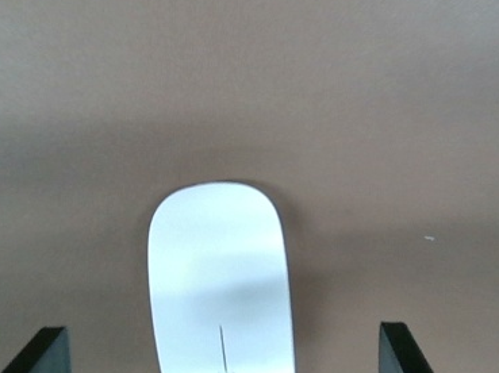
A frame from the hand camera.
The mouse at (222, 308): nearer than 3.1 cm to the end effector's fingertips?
no
